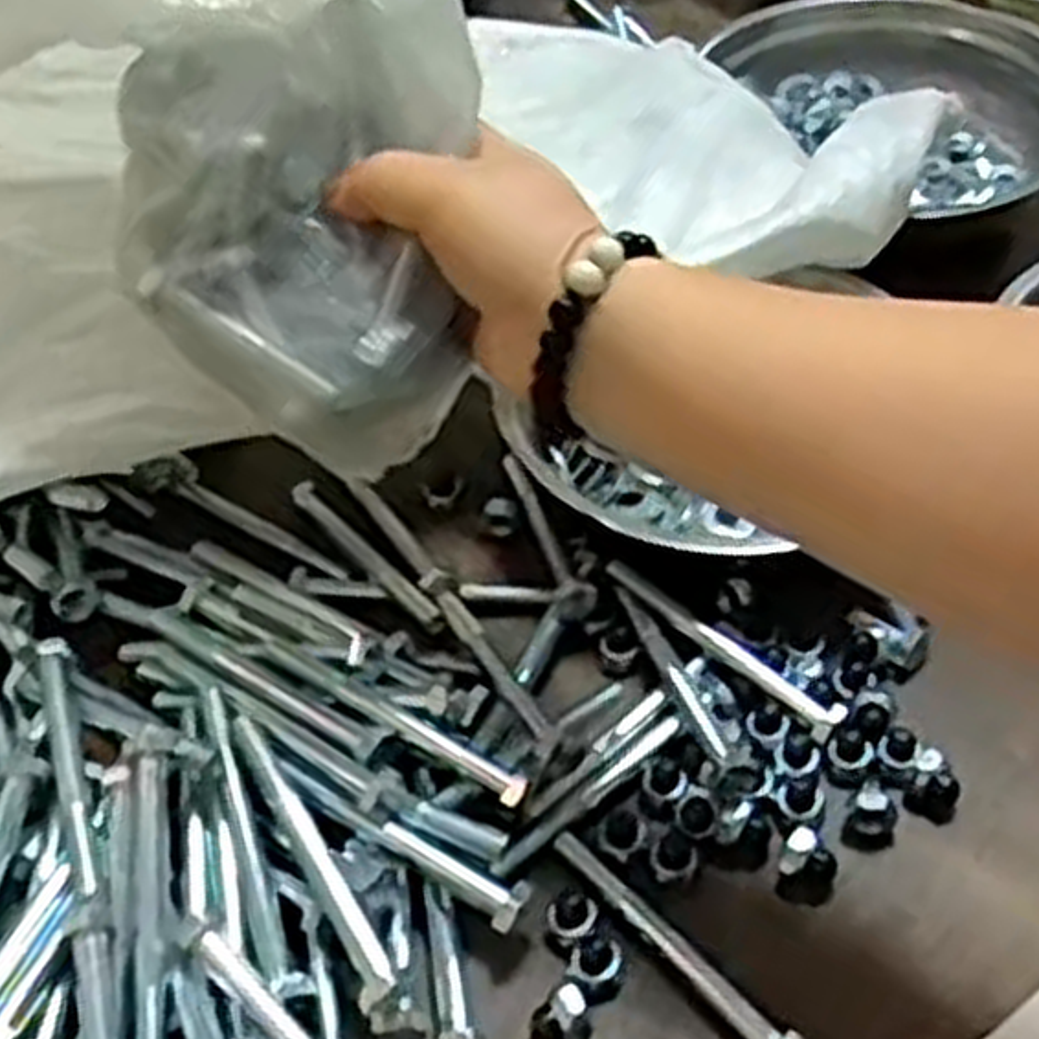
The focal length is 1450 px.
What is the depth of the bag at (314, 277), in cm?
44.6
